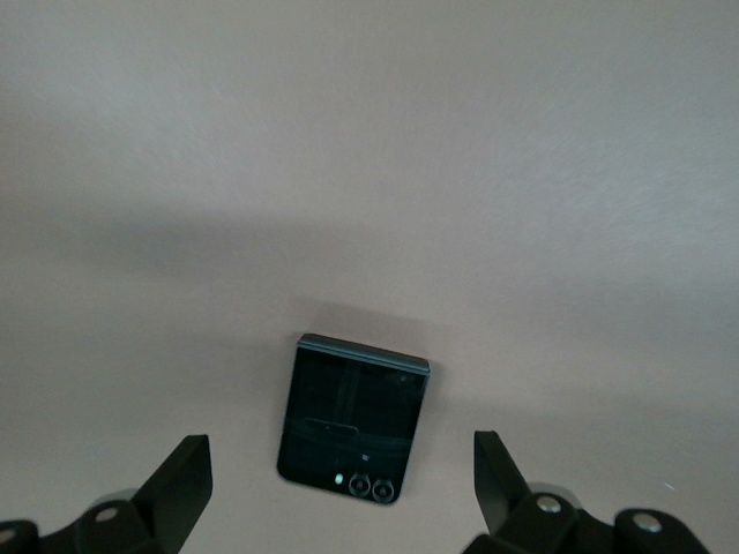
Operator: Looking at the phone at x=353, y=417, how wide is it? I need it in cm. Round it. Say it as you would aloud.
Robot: seven centimetres
